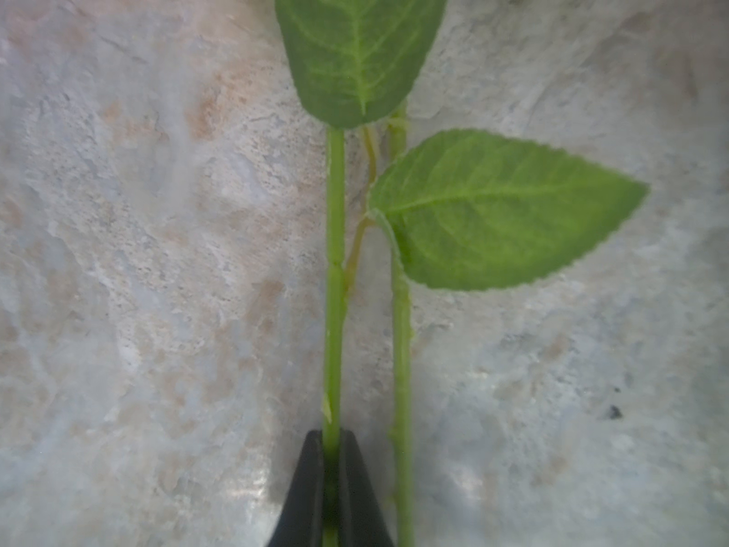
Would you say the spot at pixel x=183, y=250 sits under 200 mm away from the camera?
Yes
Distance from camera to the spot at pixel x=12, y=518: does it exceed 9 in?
No
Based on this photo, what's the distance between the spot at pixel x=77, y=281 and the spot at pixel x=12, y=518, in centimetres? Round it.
~9 cm
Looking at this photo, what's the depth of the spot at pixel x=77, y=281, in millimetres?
Close to 97 mm.
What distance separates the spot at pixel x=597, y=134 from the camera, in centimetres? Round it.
Depth: 10 cm.
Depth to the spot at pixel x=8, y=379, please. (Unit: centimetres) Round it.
It's 10 cm away.
